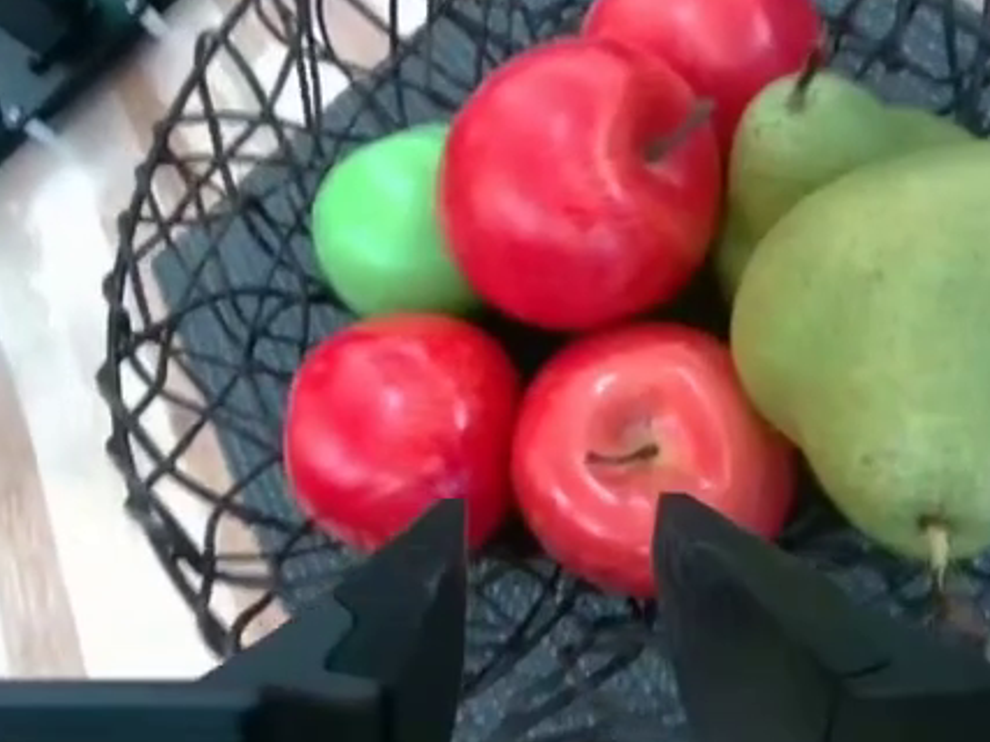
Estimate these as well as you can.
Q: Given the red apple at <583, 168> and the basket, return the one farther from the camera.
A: Between the basket and the red apple at <583, 168>, the one that lies farther from the camera is the basket.
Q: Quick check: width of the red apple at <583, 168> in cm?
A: A grasp on the red apple at <583, 168> requires a jaw opening of about 8.1cm.
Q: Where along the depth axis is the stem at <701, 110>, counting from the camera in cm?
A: From the lens, the stem at <701, 110> is about 20.9cm away.
